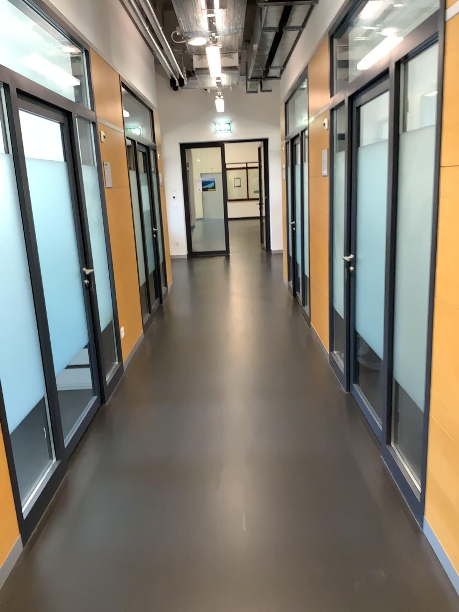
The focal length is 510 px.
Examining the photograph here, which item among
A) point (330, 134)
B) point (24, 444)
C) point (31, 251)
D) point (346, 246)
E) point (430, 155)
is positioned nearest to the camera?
point (430, 155)

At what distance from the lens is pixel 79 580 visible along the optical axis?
208 centimetres

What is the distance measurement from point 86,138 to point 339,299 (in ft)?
7.41

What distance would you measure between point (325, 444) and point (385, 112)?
187cm

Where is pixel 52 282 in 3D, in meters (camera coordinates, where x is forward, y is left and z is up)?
(3.15, 1.09, 0.11)

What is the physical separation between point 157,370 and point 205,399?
31.5 inches

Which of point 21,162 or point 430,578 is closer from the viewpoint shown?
point 430,578

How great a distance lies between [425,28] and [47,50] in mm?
3448

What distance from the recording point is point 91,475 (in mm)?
2826

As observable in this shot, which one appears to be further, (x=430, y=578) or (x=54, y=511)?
(x=54, y=511)

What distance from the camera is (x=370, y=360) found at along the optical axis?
10.3ft

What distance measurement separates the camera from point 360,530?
228 centimetres

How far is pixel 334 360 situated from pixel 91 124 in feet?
8.74

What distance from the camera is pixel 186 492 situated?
2.64 metres

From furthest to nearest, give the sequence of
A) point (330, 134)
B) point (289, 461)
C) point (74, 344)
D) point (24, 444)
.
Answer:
point (330, 134)
point (74, 344)
point (289, 461)
point (24, 444)

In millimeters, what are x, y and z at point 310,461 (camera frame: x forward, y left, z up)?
(2863, -462, -910)

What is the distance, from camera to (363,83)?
2914 millimetres

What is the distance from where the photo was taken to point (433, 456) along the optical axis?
6.92 feet

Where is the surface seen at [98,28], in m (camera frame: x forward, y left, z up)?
(4.27, 1.09, 2.26)

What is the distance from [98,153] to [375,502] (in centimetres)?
316

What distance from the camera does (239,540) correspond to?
7.44ft

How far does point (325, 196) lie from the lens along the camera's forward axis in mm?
4328

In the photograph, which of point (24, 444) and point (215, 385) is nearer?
point (24, 444)
